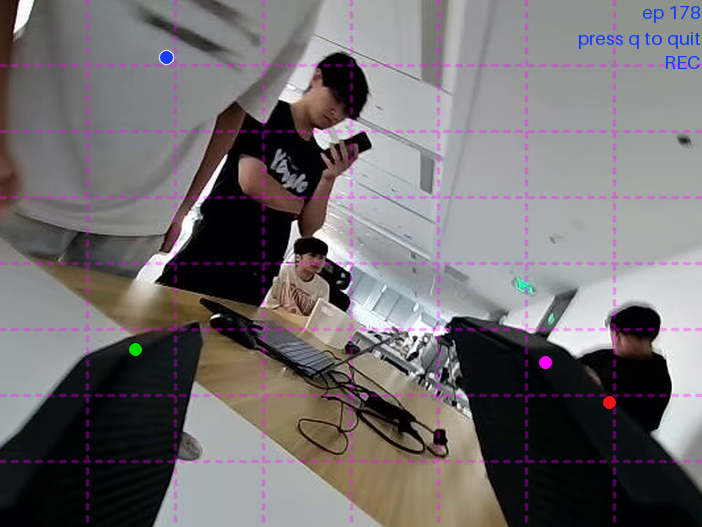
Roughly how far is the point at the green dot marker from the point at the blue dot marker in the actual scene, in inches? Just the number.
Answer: 26.3
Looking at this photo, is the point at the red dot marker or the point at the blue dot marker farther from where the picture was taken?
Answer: point at the blue dot marker
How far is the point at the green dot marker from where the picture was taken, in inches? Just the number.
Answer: 2.8
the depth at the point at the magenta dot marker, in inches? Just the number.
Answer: 2.7
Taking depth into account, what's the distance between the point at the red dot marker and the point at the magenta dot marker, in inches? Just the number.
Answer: 0.4
